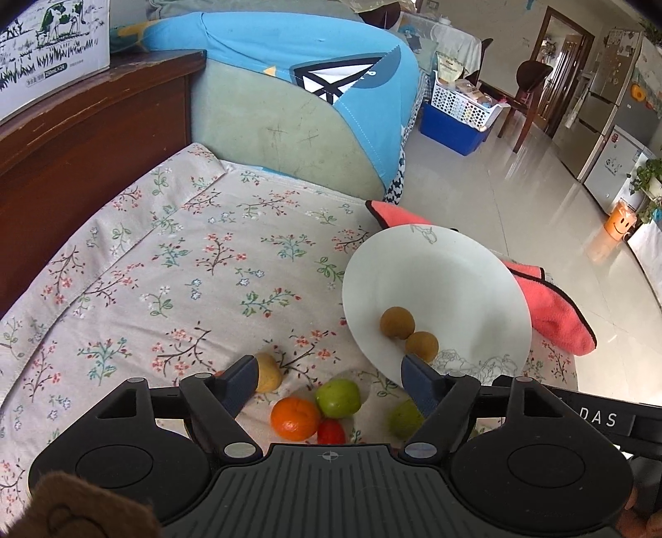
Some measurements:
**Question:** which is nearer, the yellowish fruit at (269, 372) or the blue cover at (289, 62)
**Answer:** the yellowish fruit

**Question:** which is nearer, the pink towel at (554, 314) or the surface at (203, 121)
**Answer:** the pink towel at (554, 314)

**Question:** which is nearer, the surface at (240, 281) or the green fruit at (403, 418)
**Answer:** the green fruit at (403, 418)

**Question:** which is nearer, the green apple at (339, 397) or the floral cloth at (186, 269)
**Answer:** the green apple

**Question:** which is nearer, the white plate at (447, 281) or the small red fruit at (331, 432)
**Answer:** the small red fruit

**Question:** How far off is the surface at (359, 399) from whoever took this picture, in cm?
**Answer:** 21.0 centimeters

